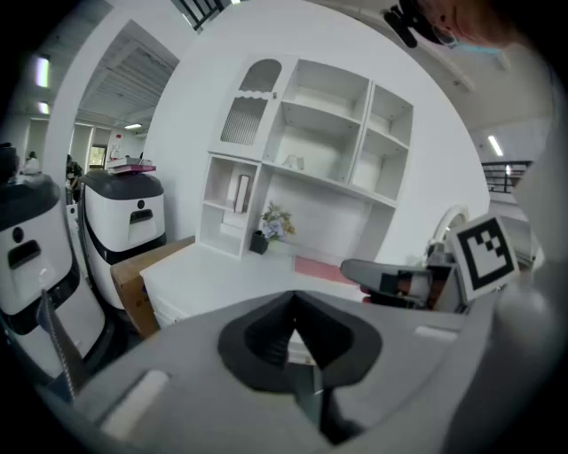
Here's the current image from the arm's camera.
> Is the book at <241, 192> further away from the camera than the point at <350, 107>? (Y/N)
N
> Is the point at <314, 250> further away from the camera than the point at <305, 284>? (Y/N)
Y
> Is the point at <193, 194> further away from the camera than the point at <185, 301>? (Y/N)
Y
> Is the point at <172, 160> further away from the camera than the point at <291, 110>? (Y/N)
Y
> Measure the point at <193, 194> to the book at <241, 192>, straight line. (in meters)
0.597 m
